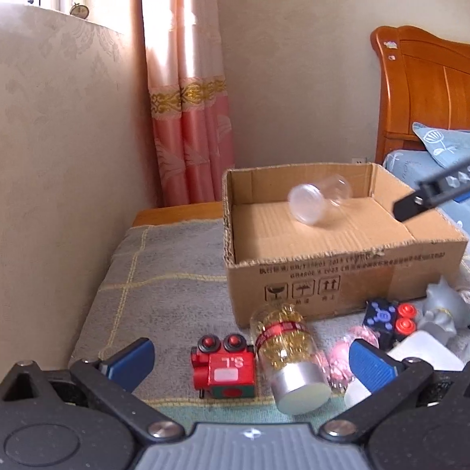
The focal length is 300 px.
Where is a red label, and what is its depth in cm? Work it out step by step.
Position in the image: (276, 329)
Opposite edges: (256, 339), (302, 323)
Apparent size = sqrt((302 - 256)**2 + (339 - 323)**2) = 49 px
Real size ~ 3.9 cm
Distance = focal length * real size / apparent size = 300 * 3.9 / 49 = 23.9 cm
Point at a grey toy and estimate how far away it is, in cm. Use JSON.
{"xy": [446, 311], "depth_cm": 23.5}
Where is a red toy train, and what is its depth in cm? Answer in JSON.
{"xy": [222, 365], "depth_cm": 22.3}
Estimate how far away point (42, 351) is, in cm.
22.3
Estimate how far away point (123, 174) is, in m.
0.496
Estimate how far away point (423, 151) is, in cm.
114.5
